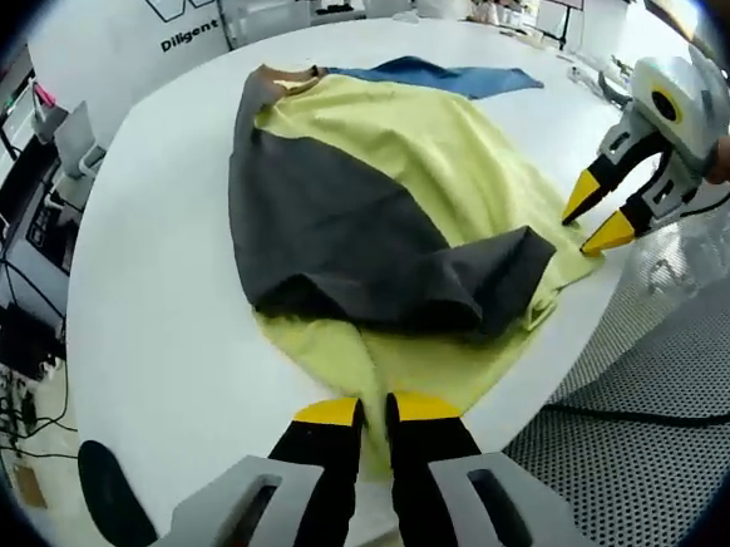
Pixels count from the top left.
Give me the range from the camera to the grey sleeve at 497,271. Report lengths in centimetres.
approx. 11.3 cm
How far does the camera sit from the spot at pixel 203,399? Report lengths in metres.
approx. 0.121 m
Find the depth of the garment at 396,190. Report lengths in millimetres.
approx. 177 mm
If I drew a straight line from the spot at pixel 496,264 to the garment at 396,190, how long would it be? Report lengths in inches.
approx. 3.6 in
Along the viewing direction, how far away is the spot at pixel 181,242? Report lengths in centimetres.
approx. 17.6 cm
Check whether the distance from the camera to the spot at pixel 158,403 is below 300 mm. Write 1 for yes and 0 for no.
1
